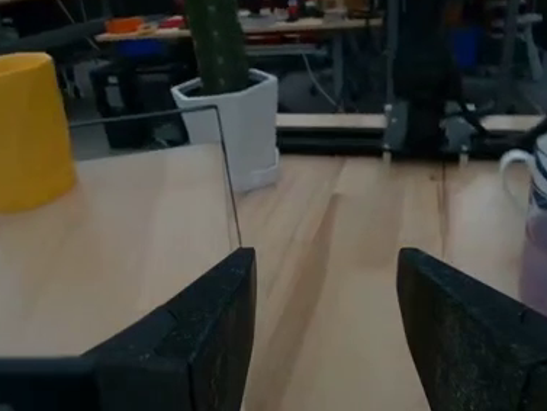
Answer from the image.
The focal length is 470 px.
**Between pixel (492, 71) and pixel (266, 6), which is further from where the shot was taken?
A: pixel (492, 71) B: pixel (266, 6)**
B: pixel (266, 6)

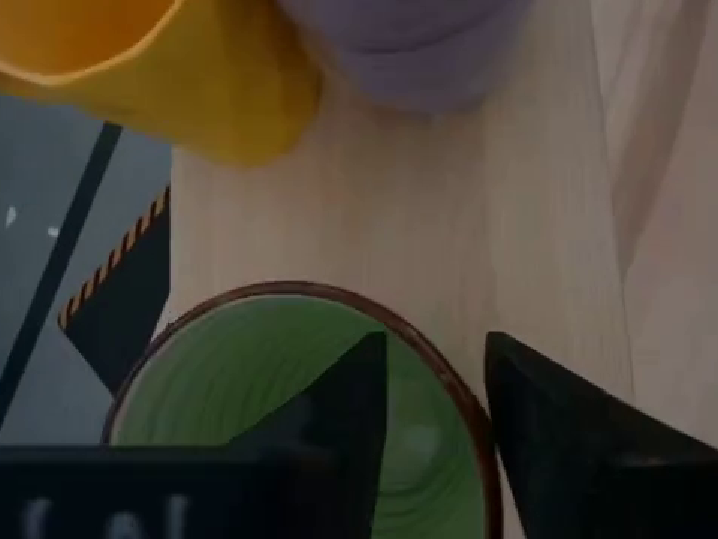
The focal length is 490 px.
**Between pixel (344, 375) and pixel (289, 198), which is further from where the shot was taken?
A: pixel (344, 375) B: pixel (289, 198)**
B: pixel (289, 198)

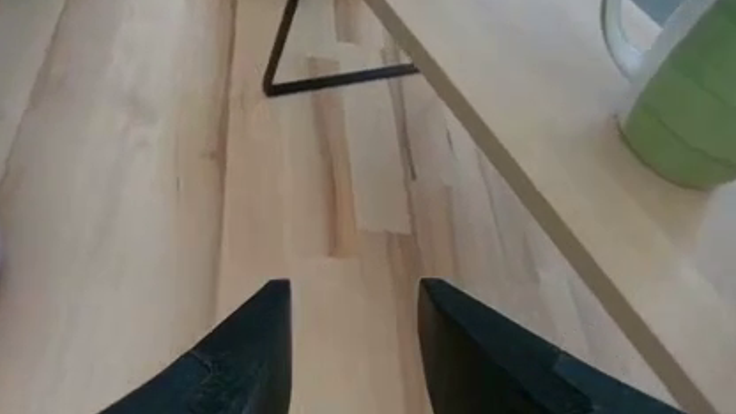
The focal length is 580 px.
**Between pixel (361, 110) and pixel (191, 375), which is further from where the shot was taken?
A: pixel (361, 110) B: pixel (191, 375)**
A: pixel (361, 110)

